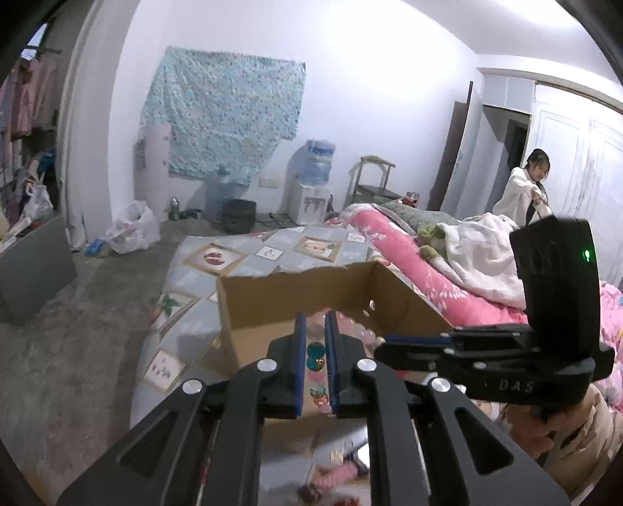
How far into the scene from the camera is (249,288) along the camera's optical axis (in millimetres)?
352

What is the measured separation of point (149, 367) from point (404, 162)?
262.4 cm

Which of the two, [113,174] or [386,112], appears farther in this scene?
[386,112]

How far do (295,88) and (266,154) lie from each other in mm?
645

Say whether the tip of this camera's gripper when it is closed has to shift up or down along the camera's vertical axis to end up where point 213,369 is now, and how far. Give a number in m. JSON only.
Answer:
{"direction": "down", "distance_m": 0.124}

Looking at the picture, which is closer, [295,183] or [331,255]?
[331,255]

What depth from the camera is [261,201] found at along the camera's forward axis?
2.082 m

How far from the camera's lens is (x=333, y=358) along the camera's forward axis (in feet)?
0.280

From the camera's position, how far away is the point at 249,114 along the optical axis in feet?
5.360

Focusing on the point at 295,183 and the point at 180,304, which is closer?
the point at 180,304

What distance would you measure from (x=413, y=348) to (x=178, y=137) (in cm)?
208.8

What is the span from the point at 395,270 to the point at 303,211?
58.00 inches

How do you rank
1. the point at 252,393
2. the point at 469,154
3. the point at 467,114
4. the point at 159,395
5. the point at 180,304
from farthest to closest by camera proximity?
the point at 469,154 > the point at 467,114 > the point at 180,304 > the point at 159,395 > the point at 252,393

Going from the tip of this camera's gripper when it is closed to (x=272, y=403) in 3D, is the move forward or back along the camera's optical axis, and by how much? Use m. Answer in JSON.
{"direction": "back", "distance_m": 0.066}

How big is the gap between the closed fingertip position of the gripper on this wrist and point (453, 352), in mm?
104

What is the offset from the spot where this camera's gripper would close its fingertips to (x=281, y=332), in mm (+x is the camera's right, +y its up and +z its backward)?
(-52, -86, -269)

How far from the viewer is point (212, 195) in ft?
5.842

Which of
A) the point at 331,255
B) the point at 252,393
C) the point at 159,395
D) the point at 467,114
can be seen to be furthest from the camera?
the point at 467,114

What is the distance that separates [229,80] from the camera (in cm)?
141.9

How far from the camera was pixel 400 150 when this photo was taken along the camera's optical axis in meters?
2.156

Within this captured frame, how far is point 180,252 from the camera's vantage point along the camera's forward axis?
55.6 centimetres

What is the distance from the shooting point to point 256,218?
204.3cm

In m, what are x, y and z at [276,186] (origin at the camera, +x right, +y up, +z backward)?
(-0.312, 0.680, -2.045)

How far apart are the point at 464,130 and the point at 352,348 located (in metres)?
2.775

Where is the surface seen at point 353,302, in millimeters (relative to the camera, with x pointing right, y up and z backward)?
(86, -83, -485)

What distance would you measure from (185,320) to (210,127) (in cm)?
180.3

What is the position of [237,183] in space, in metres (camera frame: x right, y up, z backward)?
(-0.623, 0.659, -1.865)
